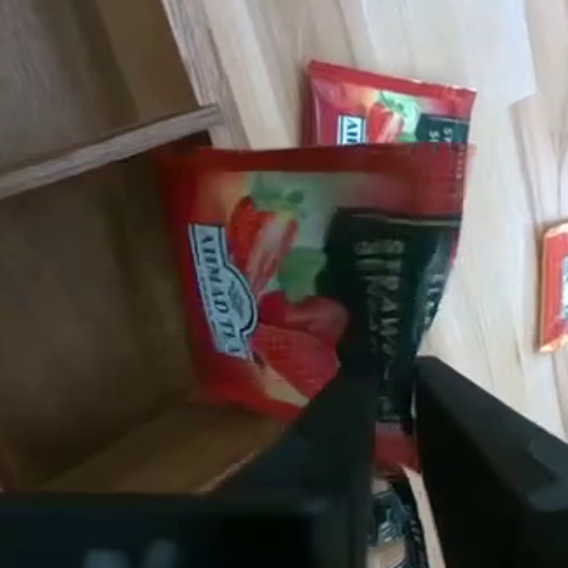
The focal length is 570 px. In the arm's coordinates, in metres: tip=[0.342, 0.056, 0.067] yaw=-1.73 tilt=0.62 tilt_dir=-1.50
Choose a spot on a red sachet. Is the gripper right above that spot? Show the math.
Red sachet: at (287, 284)
Going straight down, the gripper lands at: (227, 291)
Gap right in the image ~ -0.013 m (measured in the arm's xy plane; from this camera angle, the point appears right of the landing spot)
Gap up in the image ~ 0.016 m
Image right, in the arm's axes = (cos(yaw), sin(yaw)) = (cos(-1.73), sin(-1.73)) = (-0.159, -0.987)
Image up, in the arm's axes = (-sin(yaw), cos(yaw)) = (0.987, -0.159)
Move = gap right * image right + gap up * image up = -0.013 * (-0.159, -0.987) + 0.016 * (0.987, -0.159) = (0.018, 0.010) m
Target = tip + move = (0.342, 0.056) + (0.018, 0.010) = (0.360, 0.066) m
Length of the move = sqrt(0.018**2 + 0.010**2) = 0.021 m
Lined up (within 0.02 m)? 0.021 >= 0.02, so no
